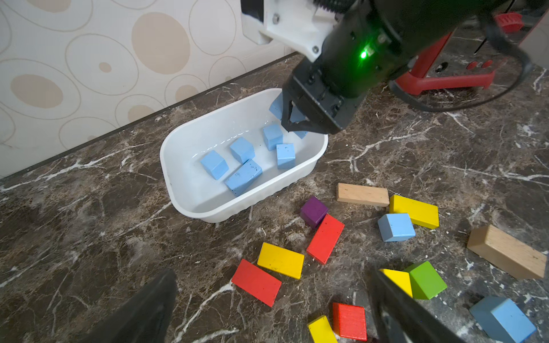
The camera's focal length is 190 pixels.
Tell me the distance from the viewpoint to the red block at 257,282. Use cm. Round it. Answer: 25 centimetres
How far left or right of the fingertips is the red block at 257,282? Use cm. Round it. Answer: left by 2 centimetres
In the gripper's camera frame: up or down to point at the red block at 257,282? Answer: down
